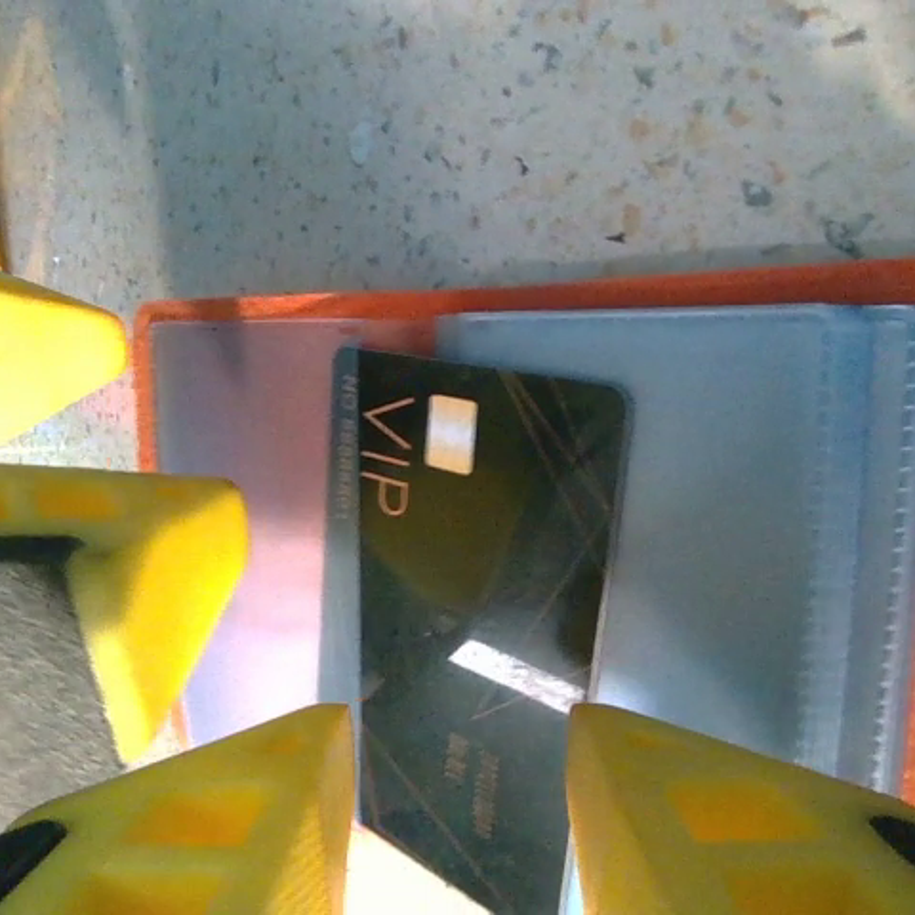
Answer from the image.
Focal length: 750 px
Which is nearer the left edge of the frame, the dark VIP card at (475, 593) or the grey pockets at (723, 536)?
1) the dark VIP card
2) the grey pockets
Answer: 1
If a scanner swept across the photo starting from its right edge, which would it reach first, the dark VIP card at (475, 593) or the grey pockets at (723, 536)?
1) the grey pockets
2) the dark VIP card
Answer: 1
